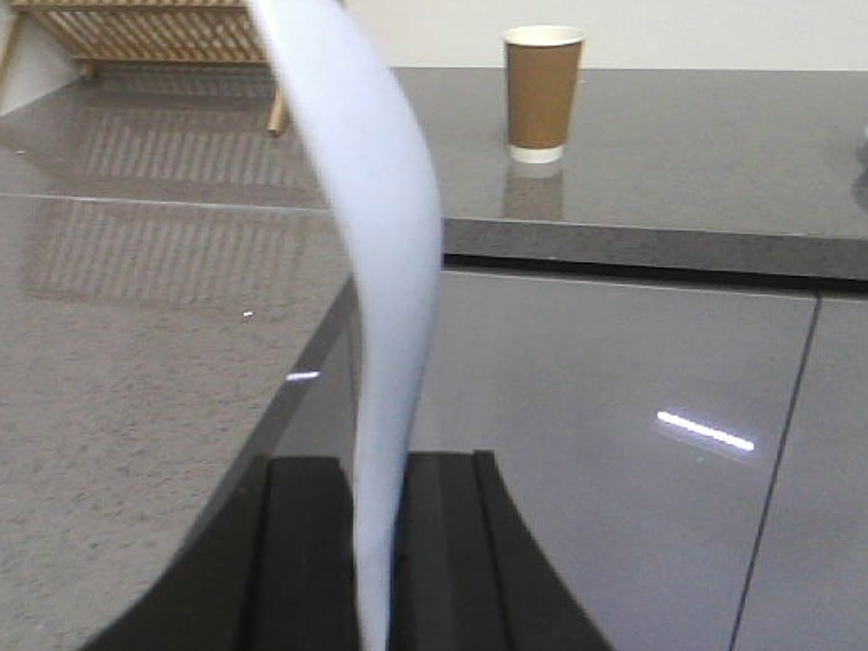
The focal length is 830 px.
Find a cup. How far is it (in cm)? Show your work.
Location: (545, 51)
Edges: (507, 94), (572, 94)
Size in pixels = 572 - 507 = 65 px
Real size ≈ 6.9 cm
Distance = focal length · real size / size in pixels = 830 · 6.9 / 65 = 88.1 cm
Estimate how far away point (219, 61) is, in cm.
127.2
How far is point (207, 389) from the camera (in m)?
0.58
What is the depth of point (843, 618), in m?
0.91
